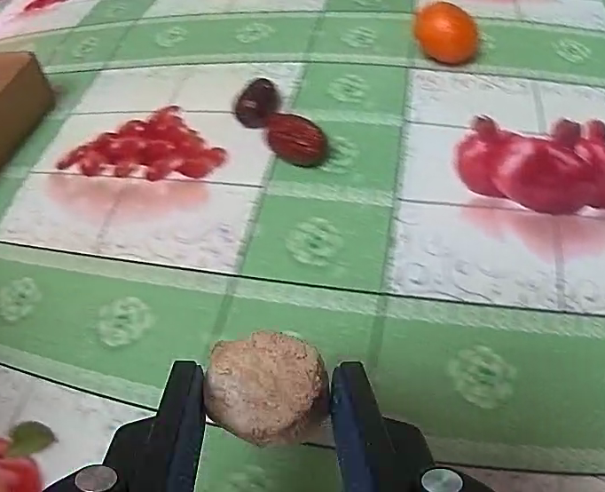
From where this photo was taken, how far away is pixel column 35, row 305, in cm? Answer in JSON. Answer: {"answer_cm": 21.5}
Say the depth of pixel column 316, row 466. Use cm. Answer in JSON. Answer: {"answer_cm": 16.2}
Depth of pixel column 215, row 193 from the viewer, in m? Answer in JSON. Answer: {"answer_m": 0.240}
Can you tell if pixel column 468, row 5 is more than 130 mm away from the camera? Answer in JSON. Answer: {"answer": true}
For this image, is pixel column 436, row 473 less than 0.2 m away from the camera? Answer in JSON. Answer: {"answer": true}
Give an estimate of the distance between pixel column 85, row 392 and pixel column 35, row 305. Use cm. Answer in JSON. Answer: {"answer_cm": 5.3}
